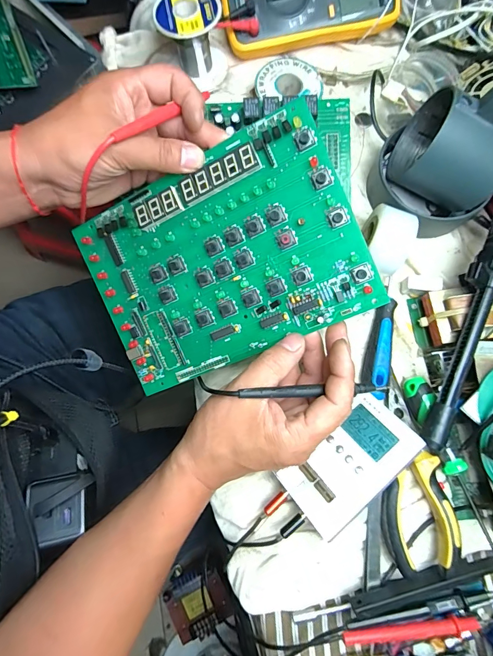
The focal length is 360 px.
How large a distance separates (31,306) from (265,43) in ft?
1.351

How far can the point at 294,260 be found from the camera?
272 millimetres

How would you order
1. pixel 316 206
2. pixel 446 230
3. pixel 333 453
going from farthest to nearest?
pixel 446 230
pixel 333 453
pixel 316 206

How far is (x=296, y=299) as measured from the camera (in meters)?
0.277

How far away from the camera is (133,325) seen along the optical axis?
0.316m

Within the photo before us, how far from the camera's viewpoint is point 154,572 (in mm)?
271

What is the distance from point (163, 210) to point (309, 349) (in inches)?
6.28

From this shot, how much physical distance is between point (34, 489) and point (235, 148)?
0.321 m

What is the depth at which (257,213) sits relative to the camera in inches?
10.71

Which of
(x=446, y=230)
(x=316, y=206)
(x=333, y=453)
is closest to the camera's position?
(x=316, y=206)

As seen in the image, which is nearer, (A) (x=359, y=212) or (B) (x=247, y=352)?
(B) (x=247, y=352)

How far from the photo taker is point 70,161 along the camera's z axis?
0.236 m

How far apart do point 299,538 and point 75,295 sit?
38.6 cm

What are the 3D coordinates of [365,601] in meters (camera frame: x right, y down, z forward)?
(0.089, 0.203, 0.283)

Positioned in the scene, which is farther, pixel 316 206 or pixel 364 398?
pixel 364 398

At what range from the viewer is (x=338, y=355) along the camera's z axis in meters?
0.249

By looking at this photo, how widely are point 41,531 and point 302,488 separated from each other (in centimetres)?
21.1

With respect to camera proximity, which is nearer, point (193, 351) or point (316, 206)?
point (316, 206)

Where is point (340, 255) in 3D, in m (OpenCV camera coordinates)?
(0.069, -0.054, 0.265)

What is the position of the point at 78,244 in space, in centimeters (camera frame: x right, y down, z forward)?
(-14.5, -7.2, 30.9)

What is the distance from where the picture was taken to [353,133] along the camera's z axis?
37.4cm

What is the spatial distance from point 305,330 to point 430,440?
0.126m

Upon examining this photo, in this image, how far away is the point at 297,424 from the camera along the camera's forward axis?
0.247 metres
